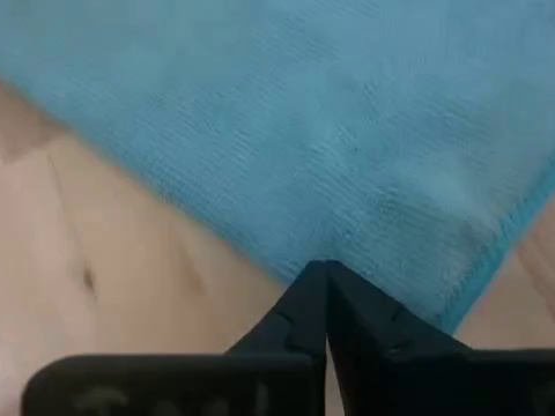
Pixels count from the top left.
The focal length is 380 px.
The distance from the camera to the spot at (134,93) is 13 cm.
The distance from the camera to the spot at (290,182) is 12 cm.
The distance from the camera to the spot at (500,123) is 11 cm.
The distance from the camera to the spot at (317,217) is 11 cm.
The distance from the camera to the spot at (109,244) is 13 cm.
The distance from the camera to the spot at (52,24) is 14 cm.
